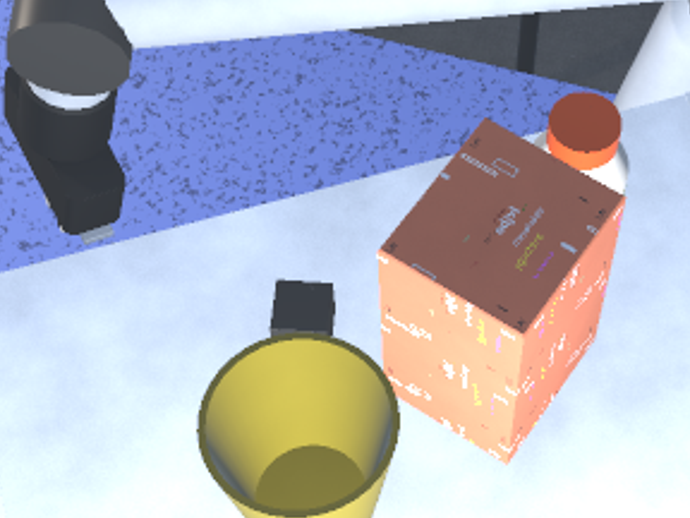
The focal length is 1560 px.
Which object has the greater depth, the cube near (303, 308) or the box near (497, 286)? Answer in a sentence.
The cube, it's more distant.

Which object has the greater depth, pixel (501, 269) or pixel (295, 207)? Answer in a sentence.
Pixel (295, 207), it's more distant.

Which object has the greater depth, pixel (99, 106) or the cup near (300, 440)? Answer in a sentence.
Pixel (99, 106), it's more distant.

